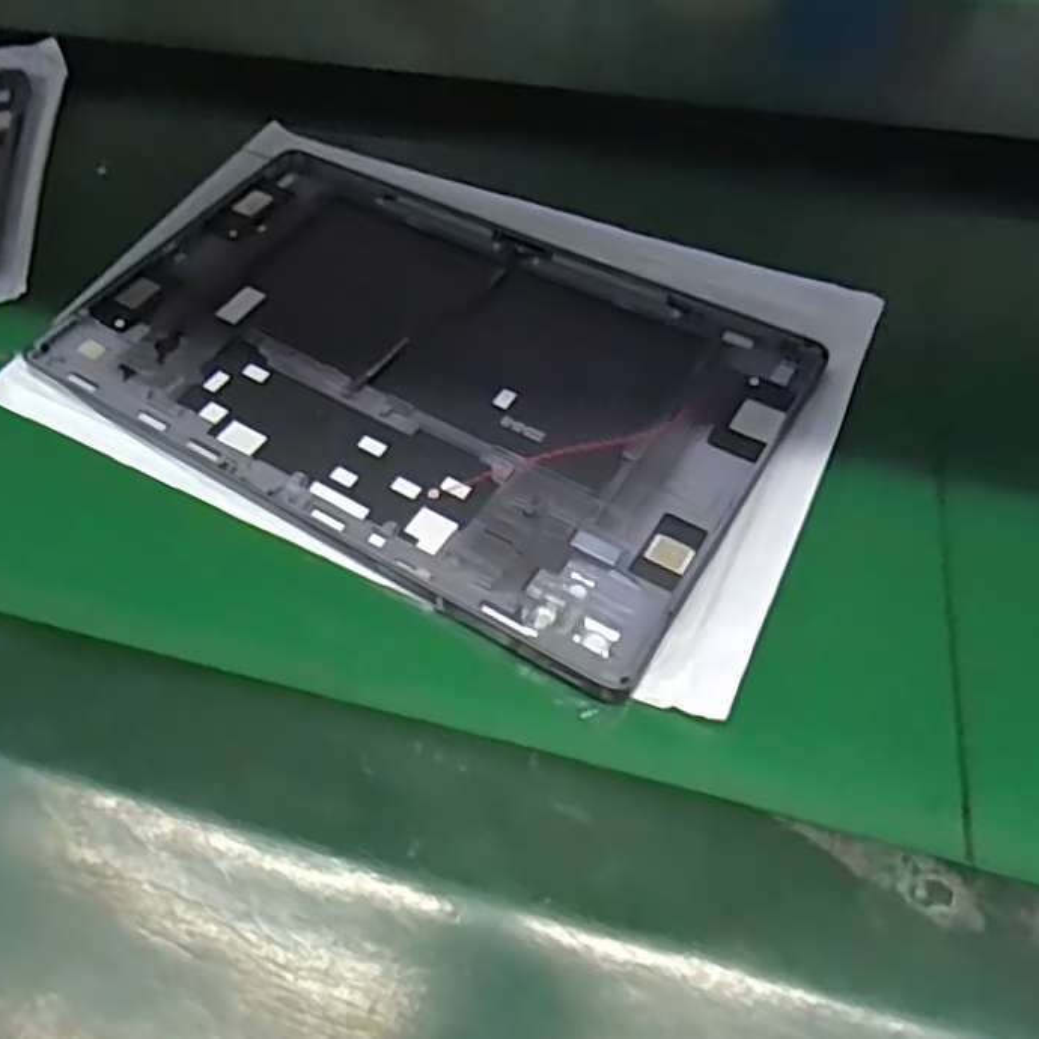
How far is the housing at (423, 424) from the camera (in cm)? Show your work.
Opposite edges: (171, 237), (719, 545)
Physical size ≈ 23.4 cm
Size in pixels = √((719 - 171)² + (545 - 237)²) = 629 px
Focal length ≈ 910 px
Distance = focal length · physical size / size in pixels = 910 · 23.4 / 629 = 33.9 cm
